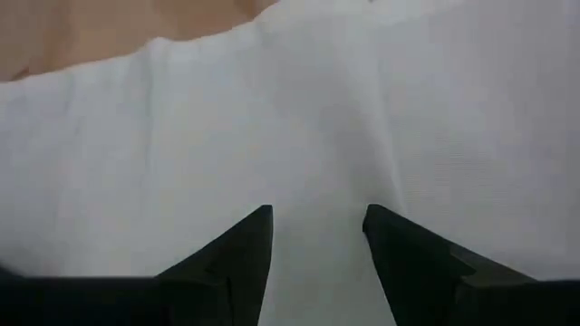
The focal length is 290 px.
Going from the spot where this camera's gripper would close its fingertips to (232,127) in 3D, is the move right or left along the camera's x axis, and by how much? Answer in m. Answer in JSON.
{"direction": "left", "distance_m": 0.038}

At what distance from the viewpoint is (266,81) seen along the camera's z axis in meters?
0.14

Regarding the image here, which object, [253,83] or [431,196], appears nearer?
[431,196]

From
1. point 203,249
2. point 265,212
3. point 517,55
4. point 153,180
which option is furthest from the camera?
point 153,180

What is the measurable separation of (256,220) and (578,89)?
0.13m

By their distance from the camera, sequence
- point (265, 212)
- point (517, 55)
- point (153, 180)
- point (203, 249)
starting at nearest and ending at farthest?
point (203, 249) < point (265, 212) < point (517, 55) < point (153, 180)

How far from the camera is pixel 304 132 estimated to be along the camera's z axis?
13.0cm

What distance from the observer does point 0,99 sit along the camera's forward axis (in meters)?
0.17

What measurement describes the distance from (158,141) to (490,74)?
0.15 metres

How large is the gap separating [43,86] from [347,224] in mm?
194

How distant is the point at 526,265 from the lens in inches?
3.81

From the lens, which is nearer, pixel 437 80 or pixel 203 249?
pixel 203 249

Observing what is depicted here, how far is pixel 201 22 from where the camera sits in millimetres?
161

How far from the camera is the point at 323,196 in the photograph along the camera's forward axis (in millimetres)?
120

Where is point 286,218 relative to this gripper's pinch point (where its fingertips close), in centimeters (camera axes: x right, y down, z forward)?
(-1.2, 0.4, 1.2)

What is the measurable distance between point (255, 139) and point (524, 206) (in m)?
0.11

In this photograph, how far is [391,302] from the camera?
0.283 ft

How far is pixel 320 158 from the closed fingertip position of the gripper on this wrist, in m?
0.03

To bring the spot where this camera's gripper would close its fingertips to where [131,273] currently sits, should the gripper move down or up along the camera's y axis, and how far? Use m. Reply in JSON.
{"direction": "down", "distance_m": 0.032}

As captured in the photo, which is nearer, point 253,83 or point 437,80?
point 437,80

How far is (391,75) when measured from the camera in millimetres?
128

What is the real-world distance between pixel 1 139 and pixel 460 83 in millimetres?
244

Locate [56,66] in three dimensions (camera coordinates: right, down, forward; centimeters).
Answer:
(-14.3, -6.0, 17.8)

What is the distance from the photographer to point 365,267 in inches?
4.29

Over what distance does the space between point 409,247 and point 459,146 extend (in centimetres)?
5.7

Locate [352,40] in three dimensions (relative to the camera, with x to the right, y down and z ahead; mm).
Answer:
(29, -57, 135)

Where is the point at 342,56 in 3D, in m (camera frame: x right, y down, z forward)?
(0.024, -0.049, 0.134)
